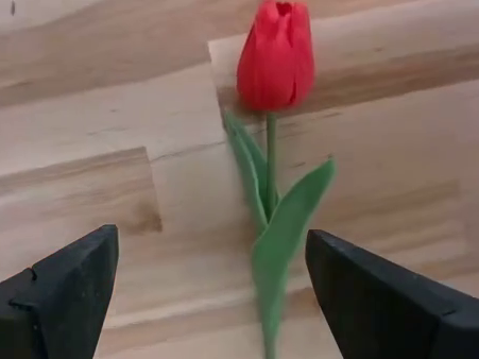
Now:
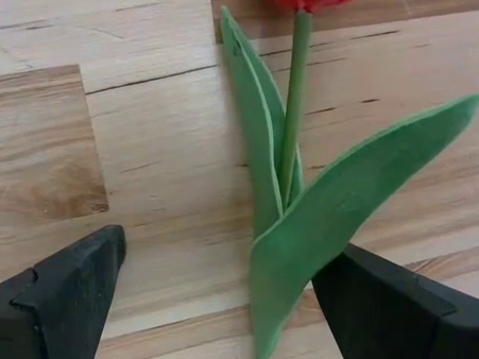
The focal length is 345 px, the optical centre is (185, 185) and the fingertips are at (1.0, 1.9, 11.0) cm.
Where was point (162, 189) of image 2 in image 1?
[195, 216]
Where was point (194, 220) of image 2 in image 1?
[218, 236]
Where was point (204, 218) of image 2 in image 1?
[224, 235]
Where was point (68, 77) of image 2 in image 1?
[139, 153]
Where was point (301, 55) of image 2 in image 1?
[272, 134]
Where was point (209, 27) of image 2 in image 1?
[220, 120]
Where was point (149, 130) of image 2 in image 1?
[186, 180]
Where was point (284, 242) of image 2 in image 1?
[269, 246]
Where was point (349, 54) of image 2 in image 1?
[310, 129]
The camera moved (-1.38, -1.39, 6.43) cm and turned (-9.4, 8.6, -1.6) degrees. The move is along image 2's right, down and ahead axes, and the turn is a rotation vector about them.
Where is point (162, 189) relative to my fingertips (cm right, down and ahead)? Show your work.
Same point in image 1: (195, 216)
Lens distortion: small
With the camera's turn undone = (195, 216) rotated by (9.4, -8.6, 1.6) degrees = (143, 159)
Shift in y = 159 − 189 = -30 px
Pixels from centre = 159 − 185 = -26 px
Depth = (focal length × move down − pixels from centre × move ahead) / shift = (345 × (-1.39) − (-26) × 6.43) / (-30) = (-479.55 − (-167.18)) / (-30) = -312.37 / (-30) = 10.4 cm
Right of the camera = (x − centre x) × depth / focal length = (162 − 185) × 10.4 / 345 = -0.7 cm
Down from the camera = (y − centre y) × depth / focal length = (189 − 185) × 10.4 / 345 = 0.1 cm
Offset = (right, down, depth) − fingertips = (-0.7, 0.1, 10.4) − (1.0, 1.9, 11.0) = (-1.7, -1.8, -0.6) cm
If I closed now, would that point be between the fingertips? no
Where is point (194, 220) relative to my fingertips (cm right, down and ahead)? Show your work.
Same point in image 1: (218, 236)
Lens distortion: small
With the camera's turn undone = (218, 236) rotated by (9.4, -8.6, 1.6) degrees = (165, 179)
Shift in y = 179 − 220 = -41 px
Pixels from centre = 179 − 185 = -6 px
Depth = (focal length × move down − pixels from centre × move ahead) / shift = (345 × (-1.39) − (-6) × 6.43) / (-41) = (-479.55 − (-38.58)) / (-41) = -440.97 / (-41) = 10.8 cm
Right of the camera = (x − centre x) × depth / focal length = (194 − 185) × 10.8 / 345 = 0.3 cm
Down from the camera = (y − centre y) × depth / focal length = (220 − 185) × 10.8 / 345 = 1.1 cm
Offset = (right, down, depth) − fingertips = (0.3, 1.1, 10.8) − (1.0, 1.9, 11.0) = (-0.7, -0.8, -0.2) cm
If I closed now, would that point be between the fingertips? yes
